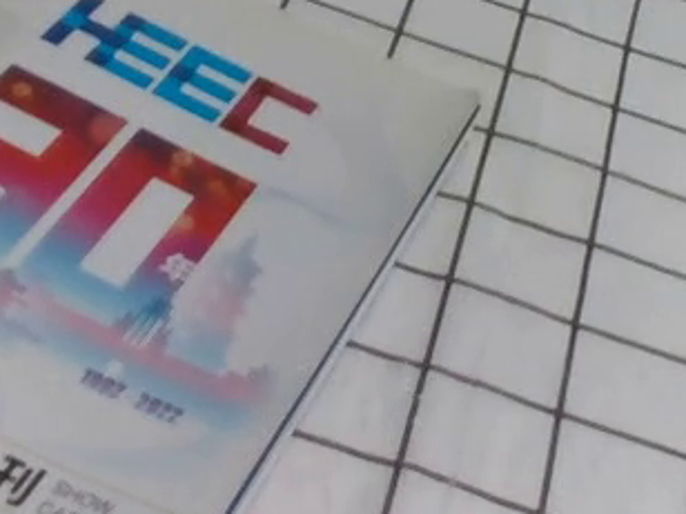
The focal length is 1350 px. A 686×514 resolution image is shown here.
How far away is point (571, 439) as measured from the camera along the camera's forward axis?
1.482 ft

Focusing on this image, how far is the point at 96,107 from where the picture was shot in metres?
0.488

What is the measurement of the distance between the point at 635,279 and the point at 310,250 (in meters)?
0.124

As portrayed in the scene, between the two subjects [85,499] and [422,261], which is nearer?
[85,499]

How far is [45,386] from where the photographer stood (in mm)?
420

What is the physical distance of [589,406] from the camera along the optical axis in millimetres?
461

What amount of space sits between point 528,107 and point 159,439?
0.701ft

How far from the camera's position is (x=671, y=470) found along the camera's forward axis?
45.2 cm

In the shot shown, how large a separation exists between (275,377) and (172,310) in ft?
0.133

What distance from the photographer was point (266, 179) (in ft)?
1.593

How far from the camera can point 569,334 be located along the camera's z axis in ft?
1.565

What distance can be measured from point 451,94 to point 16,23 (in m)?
0.166

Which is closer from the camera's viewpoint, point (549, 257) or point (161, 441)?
point (161, 441)

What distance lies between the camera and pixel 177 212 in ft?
1.537

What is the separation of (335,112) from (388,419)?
129mm

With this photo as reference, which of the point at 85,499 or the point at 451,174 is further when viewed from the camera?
the point at 451,174

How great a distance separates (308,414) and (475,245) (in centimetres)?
9.7

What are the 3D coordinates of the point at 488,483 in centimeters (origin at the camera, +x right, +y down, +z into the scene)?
(4.7, 7.3, 43.6)

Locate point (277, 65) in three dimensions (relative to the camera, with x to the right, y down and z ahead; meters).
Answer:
(-0.025, -0.074, 0.520)

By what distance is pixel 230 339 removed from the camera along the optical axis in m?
0.442

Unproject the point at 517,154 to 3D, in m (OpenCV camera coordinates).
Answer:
(0.068, -0.040, 0.524)
